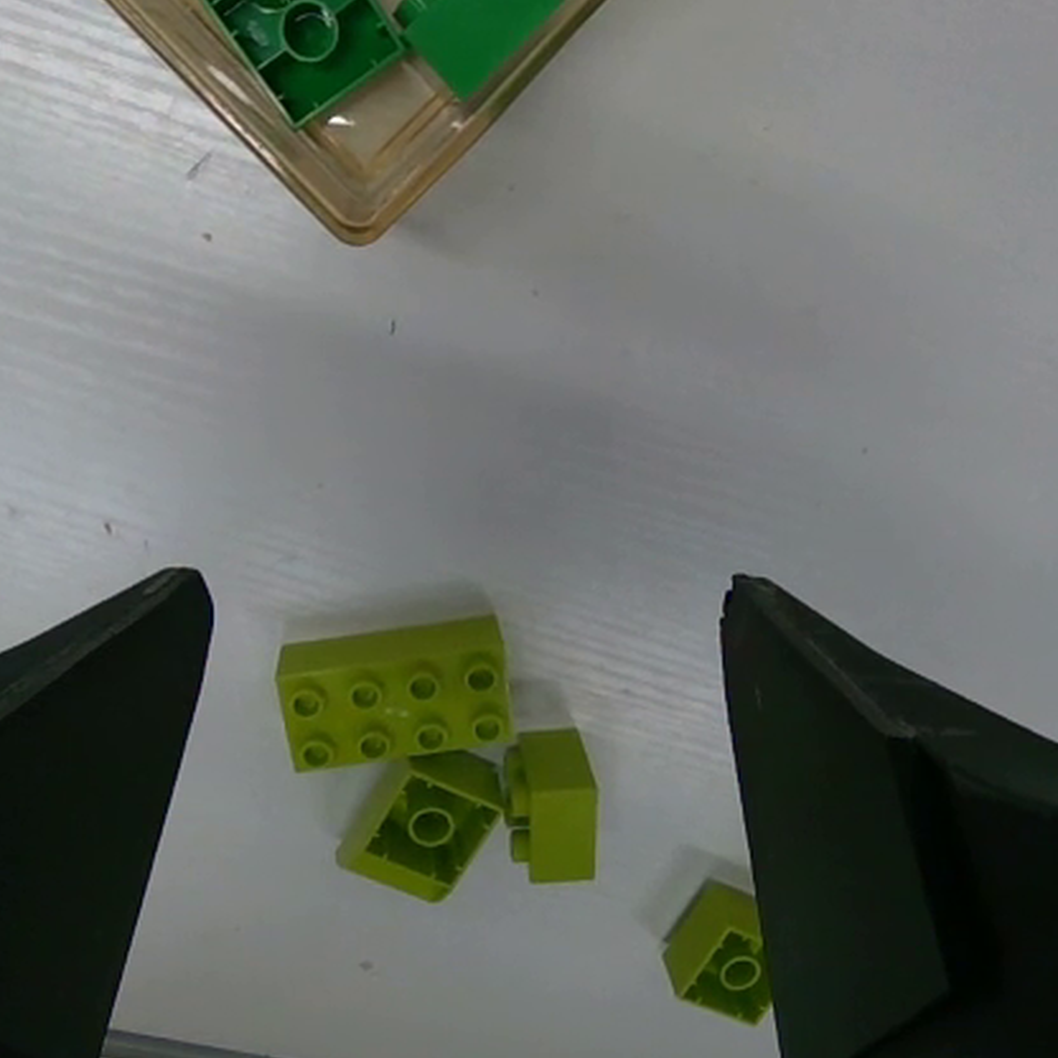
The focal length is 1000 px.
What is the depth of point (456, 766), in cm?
29.2
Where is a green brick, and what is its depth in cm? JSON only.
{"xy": [382, 695], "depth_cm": 27.3}
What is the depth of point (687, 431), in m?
0.280
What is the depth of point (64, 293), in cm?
25.2
